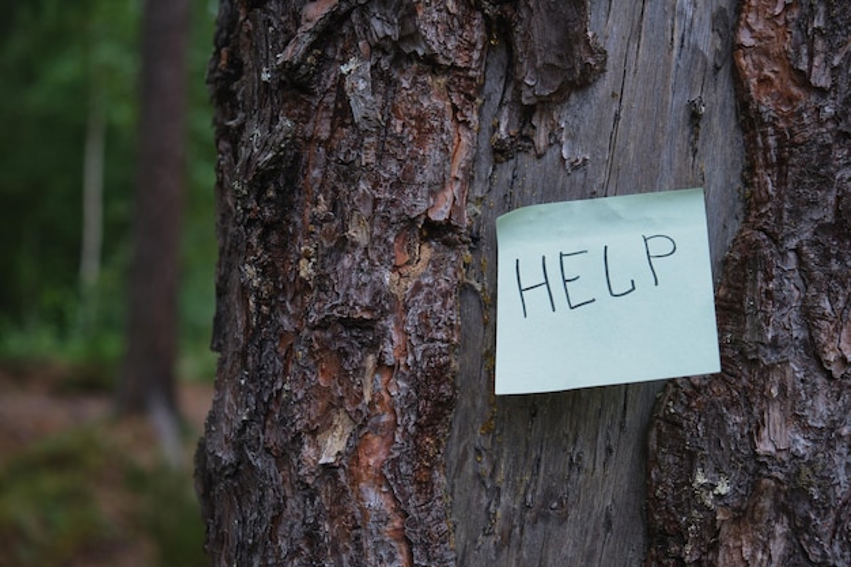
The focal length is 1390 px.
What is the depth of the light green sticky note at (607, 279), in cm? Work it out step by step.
Edge pixels: (497, 293), (714, 293)
True size ≈ 7.9 cm
Size in the image = 714 − 497 = 217 px
Depth = focal length × true size ÷ size in the image = 1390 × 7.9 ÷ 217 = 50.6 cm
